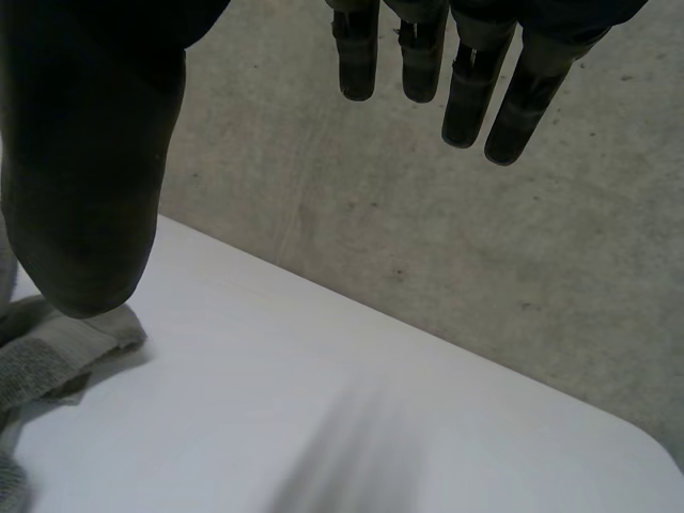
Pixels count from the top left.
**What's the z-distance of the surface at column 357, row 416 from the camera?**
about 0.462 meters

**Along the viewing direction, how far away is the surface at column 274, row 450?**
about 0.386 meters

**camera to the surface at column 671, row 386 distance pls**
about 0.602 meters

